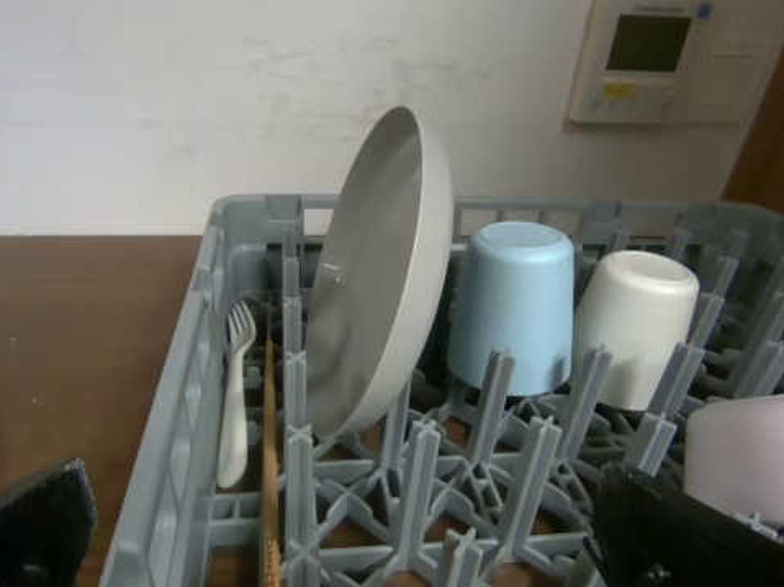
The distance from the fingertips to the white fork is 20.8 centimeters.
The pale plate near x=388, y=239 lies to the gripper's right.
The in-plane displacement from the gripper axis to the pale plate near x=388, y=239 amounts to 2.6 centimeters to the right and 3.0 centimeters down.
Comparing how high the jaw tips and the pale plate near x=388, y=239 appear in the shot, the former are lower.
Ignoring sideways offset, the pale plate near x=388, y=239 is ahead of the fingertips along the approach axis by 22.6 centimeters.
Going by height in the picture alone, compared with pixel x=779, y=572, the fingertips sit higher.
